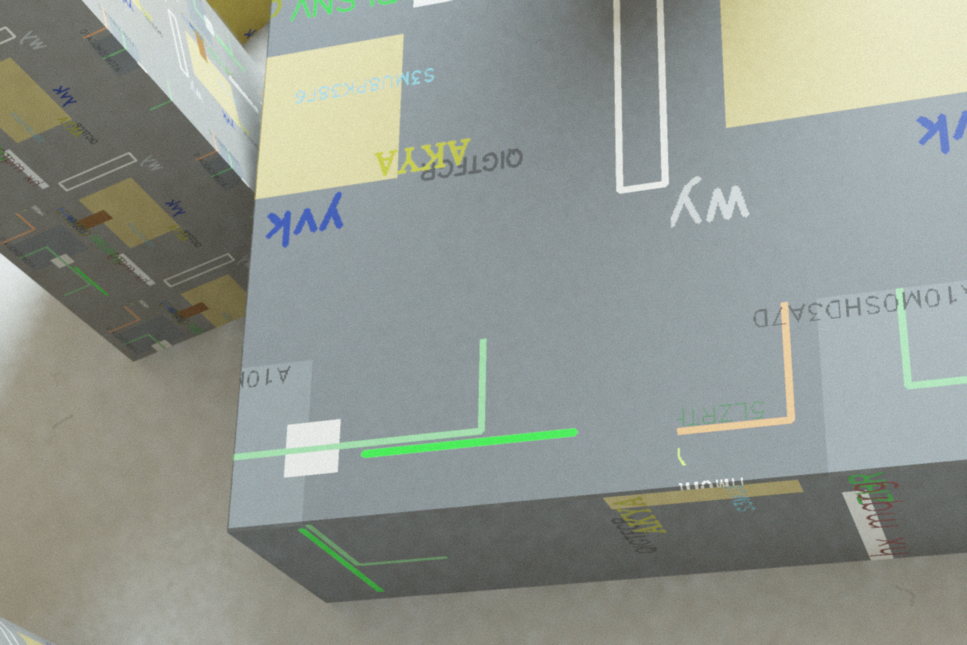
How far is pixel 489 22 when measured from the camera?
19.11 inches

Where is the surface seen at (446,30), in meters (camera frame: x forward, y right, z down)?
(0.489, -0.010, -0.080)

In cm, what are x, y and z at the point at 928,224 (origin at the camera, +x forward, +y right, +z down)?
(42.0, 10.5, -2.3)

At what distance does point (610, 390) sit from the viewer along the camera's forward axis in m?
0.43

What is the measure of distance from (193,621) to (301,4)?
17.9cm

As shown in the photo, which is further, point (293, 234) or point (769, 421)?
point (293, 234)

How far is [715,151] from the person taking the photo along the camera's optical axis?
0.45 meters

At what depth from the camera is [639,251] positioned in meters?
0.44

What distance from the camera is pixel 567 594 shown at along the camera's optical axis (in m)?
0.48

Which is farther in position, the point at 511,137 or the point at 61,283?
the point at 61,283

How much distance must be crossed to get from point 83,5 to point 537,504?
0.518 feet

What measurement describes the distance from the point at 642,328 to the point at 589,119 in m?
0.06

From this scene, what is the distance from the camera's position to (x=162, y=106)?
456mm

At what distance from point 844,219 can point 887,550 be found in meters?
0.09

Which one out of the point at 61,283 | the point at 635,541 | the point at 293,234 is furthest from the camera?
the point at 61,283

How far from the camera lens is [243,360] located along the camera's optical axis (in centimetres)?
46.5

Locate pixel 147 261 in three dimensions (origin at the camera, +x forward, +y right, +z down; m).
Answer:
(0.512, -0.096, -0.017)

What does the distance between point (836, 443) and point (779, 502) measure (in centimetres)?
2.3

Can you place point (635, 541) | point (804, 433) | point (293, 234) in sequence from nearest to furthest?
point (804, 433) < point (635, 541) < point (293, 234)

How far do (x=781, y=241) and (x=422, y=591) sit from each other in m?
0.14

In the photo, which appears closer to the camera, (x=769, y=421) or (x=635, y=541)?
(x=769, y=421)

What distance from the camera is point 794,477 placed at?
0.41 m

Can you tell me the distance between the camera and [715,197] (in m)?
0.44
